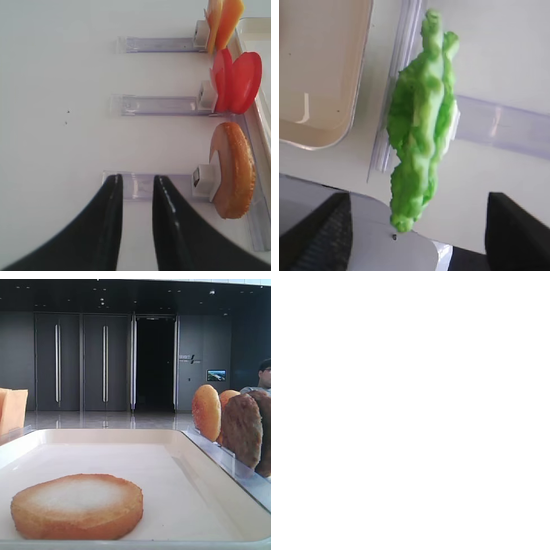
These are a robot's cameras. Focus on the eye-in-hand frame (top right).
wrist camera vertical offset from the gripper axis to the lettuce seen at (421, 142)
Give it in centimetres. up: 2.2
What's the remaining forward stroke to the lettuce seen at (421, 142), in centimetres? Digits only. 1.8
